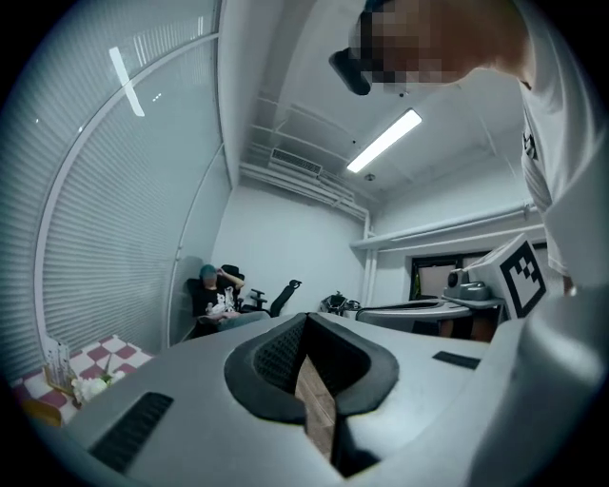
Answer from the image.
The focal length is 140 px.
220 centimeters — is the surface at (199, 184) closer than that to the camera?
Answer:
yes
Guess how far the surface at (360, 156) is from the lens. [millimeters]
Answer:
1700 millimeters
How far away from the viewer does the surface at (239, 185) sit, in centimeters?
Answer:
246 centimeters
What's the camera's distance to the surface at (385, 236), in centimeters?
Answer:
238 centimeters
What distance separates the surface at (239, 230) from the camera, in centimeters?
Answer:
230 centimeters
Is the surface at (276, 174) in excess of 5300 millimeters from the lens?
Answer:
no
